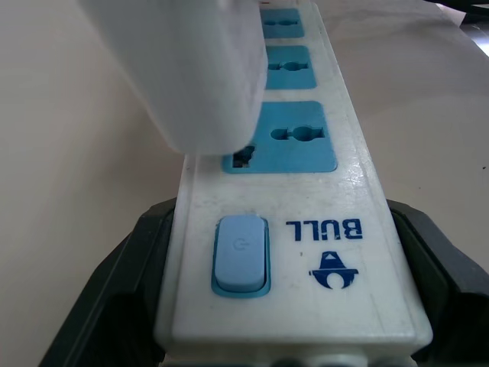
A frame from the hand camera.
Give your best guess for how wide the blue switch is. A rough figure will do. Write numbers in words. twelve millimetres
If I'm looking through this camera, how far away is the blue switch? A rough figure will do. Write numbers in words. sixty-five millimetres
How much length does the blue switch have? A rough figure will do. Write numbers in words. eighteen millimetres
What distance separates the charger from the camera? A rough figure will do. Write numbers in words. fifty-six millimetres
